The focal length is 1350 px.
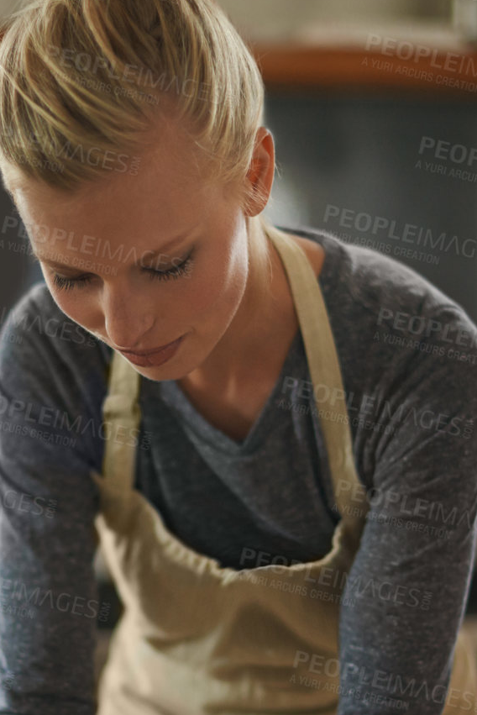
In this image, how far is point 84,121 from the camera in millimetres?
928

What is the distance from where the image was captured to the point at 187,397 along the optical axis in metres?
1.23

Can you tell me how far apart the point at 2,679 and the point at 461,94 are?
202cm

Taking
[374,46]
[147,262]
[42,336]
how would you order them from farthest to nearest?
[374,46] > [42,336] > [147,262]

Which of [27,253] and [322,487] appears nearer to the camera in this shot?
[322,487]

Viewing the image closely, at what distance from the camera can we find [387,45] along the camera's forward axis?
262 cm

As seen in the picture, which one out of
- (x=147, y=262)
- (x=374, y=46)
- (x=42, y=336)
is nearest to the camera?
(x=147, y=262)

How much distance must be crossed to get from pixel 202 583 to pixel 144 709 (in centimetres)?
19

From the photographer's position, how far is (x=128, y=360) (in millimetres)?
1001

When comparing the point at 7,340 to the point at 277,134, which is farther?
the point at 277,134

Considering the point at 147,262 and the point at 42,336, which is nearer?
the point at 147,262

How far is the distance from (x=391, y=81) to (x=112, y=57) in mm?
1796

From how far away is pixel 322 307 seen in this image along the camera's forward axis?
1.18 meters

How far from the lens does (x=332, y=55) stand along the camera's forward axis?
8.41 ft

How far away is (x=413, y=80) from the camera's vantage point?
2.70m

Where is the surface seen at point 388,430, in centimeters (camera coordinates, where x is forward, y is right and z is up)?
(111, 12, -6)

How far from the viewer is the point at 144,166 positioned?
94 centimetres

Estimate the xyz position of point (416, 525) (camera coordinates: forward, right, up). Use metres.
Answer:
(1.06, 0.14, -0.13)

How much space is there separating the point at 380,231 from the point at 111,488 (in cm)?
169

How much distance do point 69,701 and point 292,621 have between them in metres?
0.26

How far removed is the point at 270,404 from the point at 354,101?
5.67 feet

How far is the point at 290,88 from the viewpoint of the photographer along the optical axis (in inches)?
109

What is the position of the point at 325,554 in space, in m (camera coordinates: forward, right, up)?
(1.25, 0.08, -0.18)
